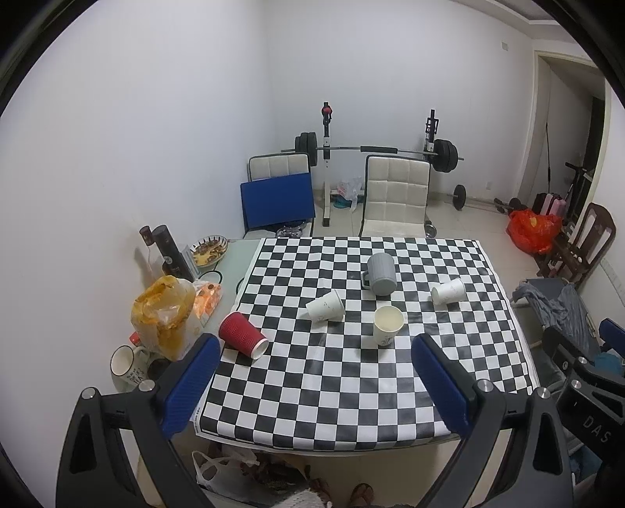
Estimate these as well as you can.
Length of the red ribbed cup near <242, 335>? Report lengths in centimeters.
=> 12.9 centimeters
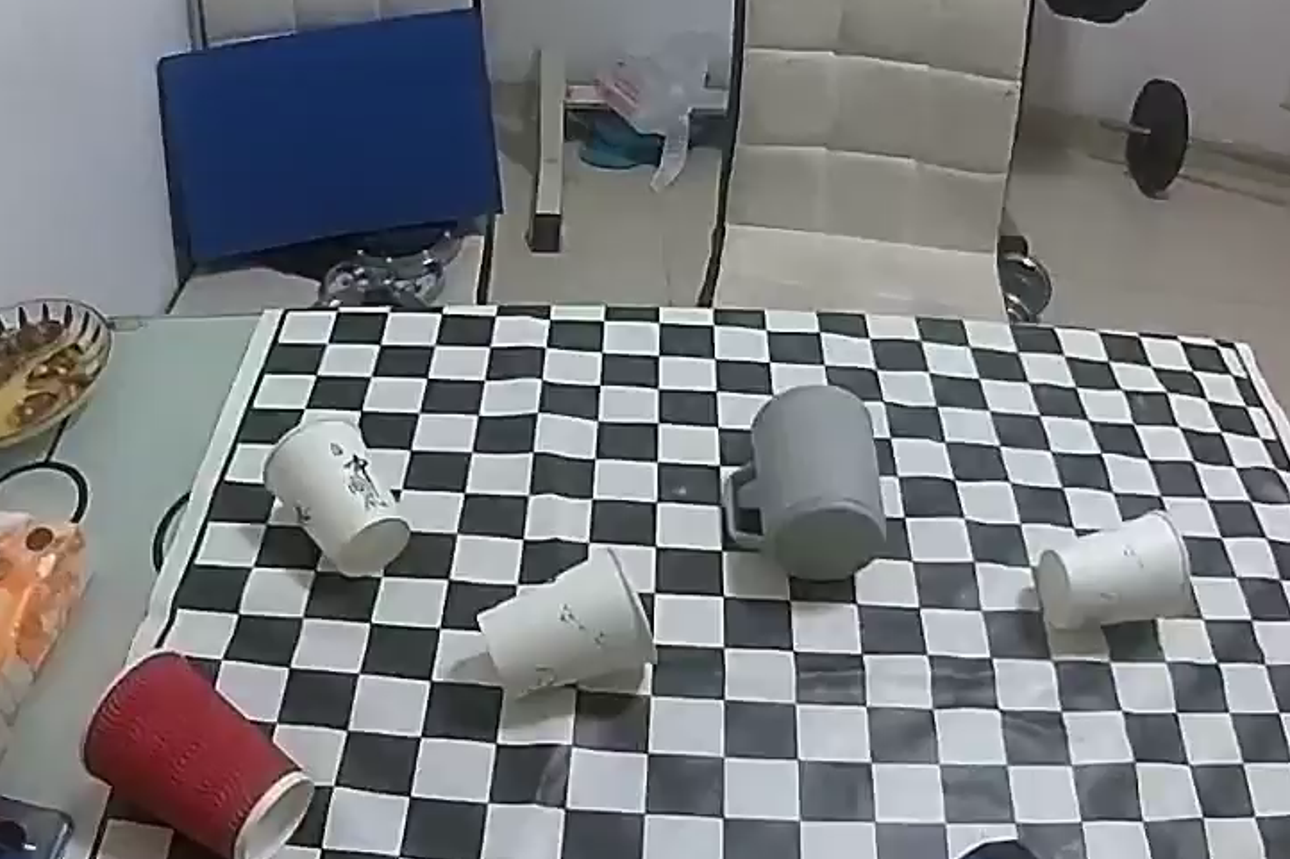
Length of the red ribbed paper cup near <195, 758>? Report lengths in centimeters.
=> 13.0 centimeters
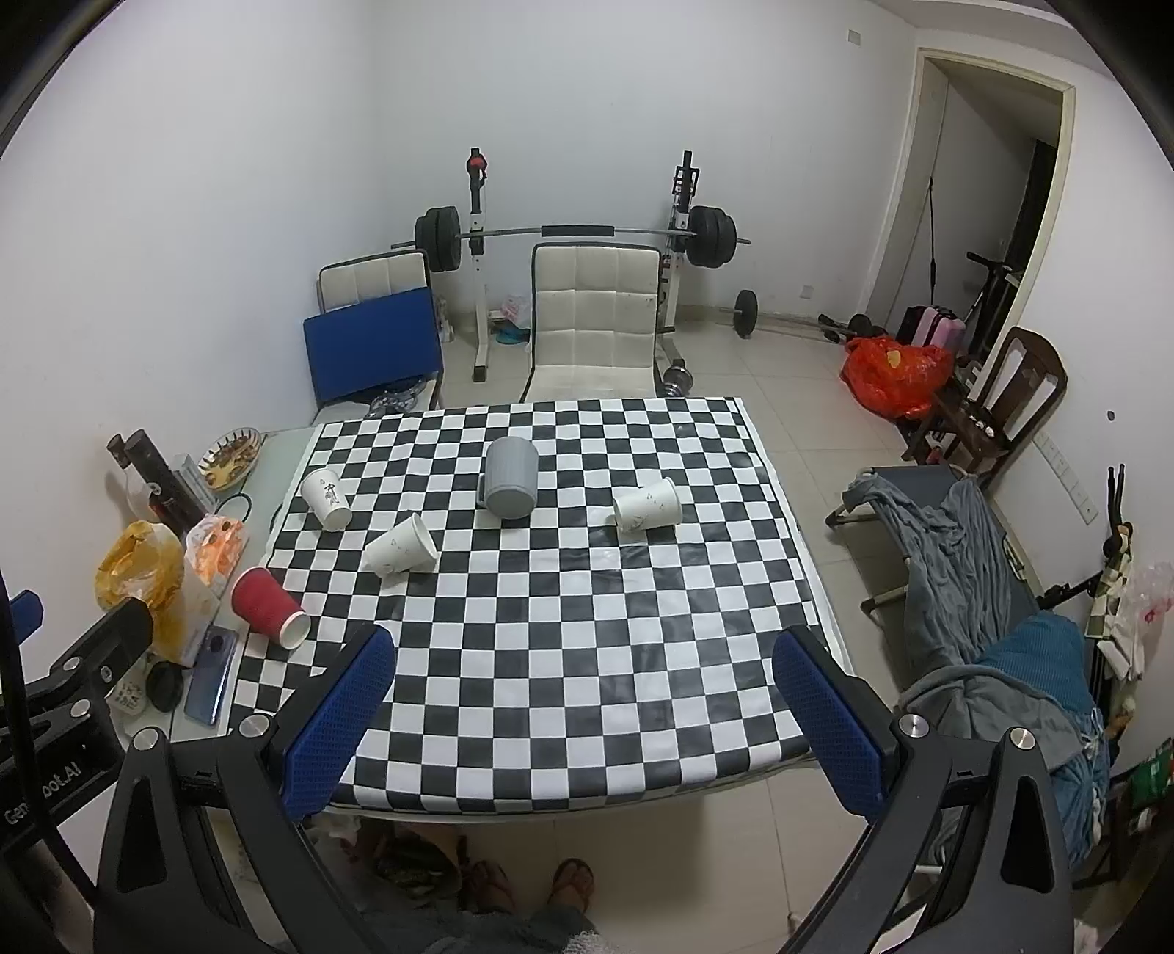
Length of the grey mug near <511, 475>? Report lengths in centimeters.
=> 13.1 centimeters
